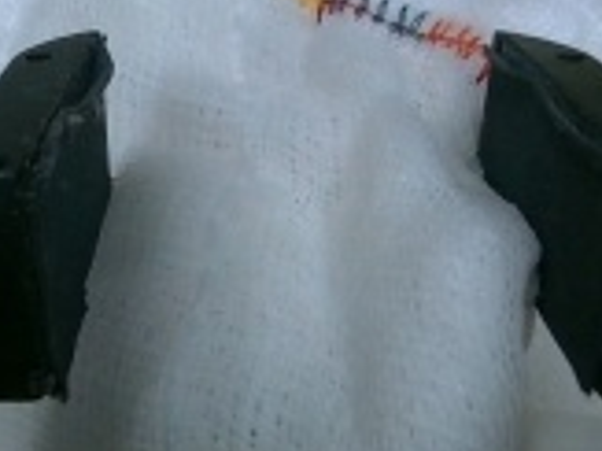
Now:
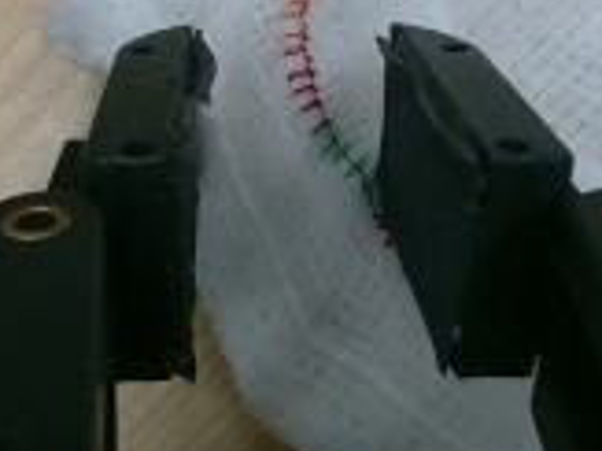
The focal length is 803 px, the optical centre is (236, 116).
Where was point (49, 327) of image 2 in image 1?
on the gripper
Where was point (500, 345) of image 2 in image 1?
on the gripper
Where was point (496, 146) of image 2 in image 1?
on the gripper
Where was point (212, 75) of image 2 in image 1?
moved
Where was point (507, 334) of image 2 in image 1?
on the gripper
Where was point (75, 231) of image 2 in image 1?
on the gripper
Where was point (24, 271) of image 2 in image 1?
on the gripper
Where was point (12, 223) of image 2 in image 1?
on the gripper
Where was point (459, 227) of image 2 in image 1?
on the gripper
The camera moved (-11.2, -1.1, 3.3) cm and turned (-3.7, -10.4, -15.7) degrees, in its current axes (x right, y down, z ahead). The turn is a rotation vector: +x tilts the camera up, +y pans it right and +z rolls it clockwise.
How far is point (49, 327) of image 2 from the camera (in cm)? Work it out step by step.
Same point in image 1: it moves with the camera, so can't triangulate
Estimated depth ≈ 6.2 cm
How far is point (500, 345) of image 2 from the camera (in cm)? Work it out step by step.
Same point in image 1: it moves with the camera, so can't triangulate
Estimated depth ≈ 7.9 cm
